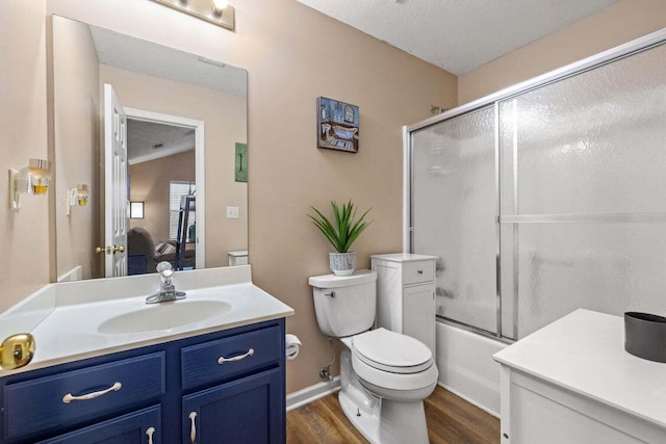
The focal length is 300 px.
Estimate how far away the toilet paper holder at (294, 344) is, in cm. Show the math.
Edge pixels: (291, 333), (291, 359)
True size ≈ 11.8 cm
Size in pixels = 359 - 333 = 26 px
Distance = focal length × true size / size in pixels = 300 × 11.8 / 26 = 136.2 cm
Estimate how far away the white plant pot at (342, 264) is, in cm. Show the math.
Edge pixels: (329, 264), (355, 264)
True size ≈ 15.9 cm
Size in pixels = 355 - 329 = 26 px
Distance = focal length × true size / size in pixels = 300 × 15.9 / 26 = 183.5 cm
